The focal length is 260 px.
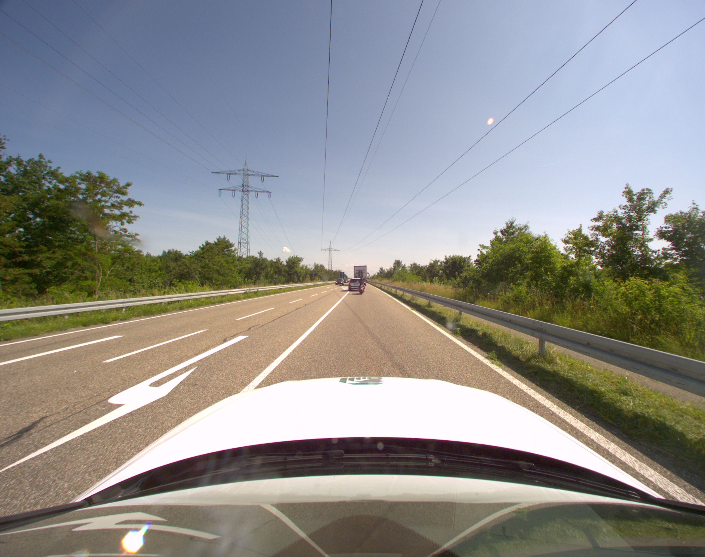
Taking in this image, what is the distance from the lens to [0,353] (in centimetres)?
552

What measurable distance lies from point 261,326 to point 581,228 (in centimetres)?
1549

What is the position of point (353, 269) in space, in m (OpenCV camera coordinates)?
(-0.80, -1.53, 52.85)

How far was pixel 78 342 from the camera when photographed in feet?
21.4

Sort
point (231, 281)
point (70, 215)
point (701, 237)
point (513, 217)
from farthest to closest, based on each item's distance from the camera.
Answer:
1. point (231, 281)
2. point (513, 217)
3. point (70, 215)
4. point (701, 237)

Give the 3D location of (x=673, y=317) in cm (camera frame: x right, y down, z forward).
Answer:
(727, 92, 608)

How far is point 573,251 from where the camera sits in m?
13.3

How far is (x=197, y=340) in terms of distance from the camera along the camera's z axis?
6606 millimetres

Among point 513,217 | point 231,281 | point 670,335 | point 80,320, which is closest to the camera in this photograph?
point 670,335

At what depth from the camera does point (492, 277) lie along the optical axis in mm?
15956

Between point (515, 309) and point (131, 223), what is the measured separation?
24.4m

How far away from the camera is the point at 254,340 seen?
255 inches

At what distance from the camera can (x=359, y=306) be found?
1393 centimetres

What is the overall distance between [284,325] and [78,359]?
4615 millimetres

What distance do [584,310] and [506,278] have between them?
7254 millimetres

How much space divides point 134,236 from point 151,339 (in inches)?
670

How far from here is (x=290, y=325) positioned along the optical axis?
28.2 ft

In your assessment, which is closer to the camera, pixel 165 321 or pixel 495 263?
pixel 165 321

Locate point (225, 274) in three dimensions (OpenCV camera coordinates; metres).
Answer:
(-14.84, -0.23, 29.72)

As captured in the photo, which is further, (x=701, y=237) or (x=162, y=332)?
(x=701, y=237)

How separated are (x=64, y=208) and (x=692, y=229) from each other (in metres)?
31.9

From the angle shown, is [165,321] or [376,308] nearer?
[165,321]

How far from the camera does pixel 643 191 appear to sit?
952 cm
